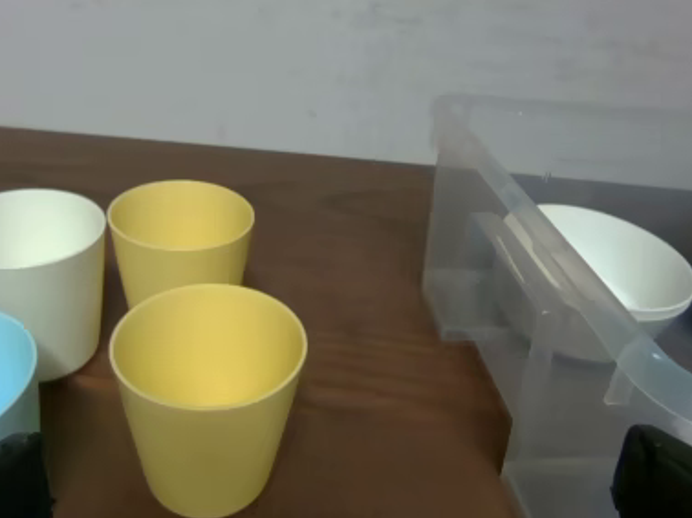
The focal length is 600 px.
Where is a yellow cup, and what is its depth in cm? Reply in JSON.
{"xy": [209, 346], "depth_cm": 27.3}
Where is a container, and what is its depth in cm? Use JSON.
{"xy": [636, 163], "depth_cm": 40.3}
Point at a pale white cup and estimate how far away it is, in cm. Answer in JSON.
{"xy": [21, 238], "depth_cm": 32.5}
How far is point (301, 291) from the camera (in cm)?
41.2
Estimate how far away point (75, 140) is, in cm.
58.0
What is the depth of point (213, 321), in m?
0.27
